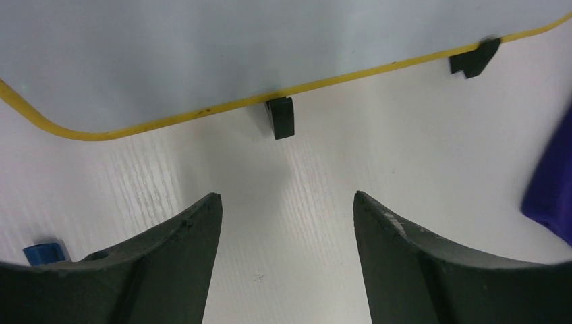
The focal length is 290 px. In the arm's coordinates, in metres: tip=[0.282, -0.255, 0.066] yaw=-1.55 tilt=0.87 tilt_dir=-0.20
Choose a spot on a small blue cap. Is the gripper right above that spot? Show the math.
Small blue cap: pixel (44, 253)
Spot straight below the gripper: (267, 187)
Error right in the picture ≈ -0.129 m
Error up in the picture ≈ -0.032 m
Picture right, in the arm's axes = (cos(yaw), sin(yaw)) = (cos(-1.55), sin(-1.55)) = (0.021, -1.000)
Picture up, in the arm's axes = (-sin(yaw), cos(yaw)) = (1.000, 0.021)
Move = error right × picture right + error up × picture up = -0.129 × (0.021, -1.000) + (-0.032) × (1.000, 0.021) = (-0.035, 0.128) m
Goal = tip + move = (0.282, -0.255) + (-0.035, 0.128) = (0.247, -0.127) m
Length of the move = √((-0.035)² + 0.128²) = 0.133 m
Lined up (within 0.02 m)? 0.133 ≥ 0.02, so no
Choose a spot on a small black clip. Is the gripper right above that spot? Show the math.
Small black clip: pixel (469, 62)
Spot straight below the gripper: (267, 187)
Error right in the picture ≈ 0.146 m
Error up in the picture ≈ 0.089 m
Picture right, in the arm's axes = (cos(yaw), sin(yaw)) = (cos(-1.55), sin(-1.55)) = (0.021, -1.000)
Picture up, in the arm's axes = (-sin(yaw), cos(yaw)) = (1.000, 0.021)
Move = error right × picture right + error up × picture up = 0.146 × (0.021, -1.000) + 0.089 × (1.000, 0.021) = (0.092, -0.144) m
Goal = tip + move = (0.282, -0.255) + (0.092, -0.144) = (0.374, -0.399) m
Length of the move = √(0.092² + (-0.144)²) = 0.171 m
Lined up (within 0.02 m)? 0.171 ≥ 0.02, so no
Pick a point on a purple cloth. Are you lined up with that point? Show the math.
Purple cloth: pixel (547, 202)
Spot straight below the gripper: (267, 187)
Error right in the picture ≈ 0.244 m
Error up in the picture ≈ -0.021 m
Picture right, in the arm's axes = (cos(yaw), sin(yaw)) = (cos(-1.55), sin(-1.55)) = (0.021, -1.000)
Picture up, in the arm's axes = (-sin(yaw), cos(yaw)) = (1.000, 0.021)
Move = error right × picture right + error up × picture up = 0.244 × (0.021, -1.000) + (-0.021) × (1.000, 0.021) = (-0.016, -0.244) m
Goal = tip + move = (0.282, -0.255) + (-0.016, -0.244) = (0.266, -0.499) m
Length of the move = √((-0.016)² + (-0.244)²) = 0.245 m
Lined up (within 0.02 m)? 0.245 ≥ 0.02, so no
